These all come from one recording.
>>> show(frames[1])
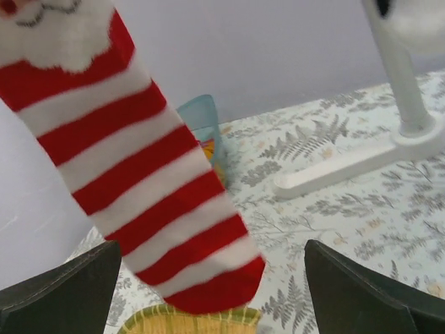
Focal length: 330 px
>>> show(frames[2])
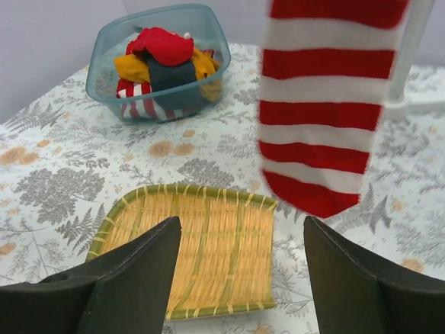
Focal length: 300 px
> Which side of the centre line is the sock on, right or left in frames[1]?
Left.
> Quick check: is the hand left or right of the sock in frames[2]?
Left.
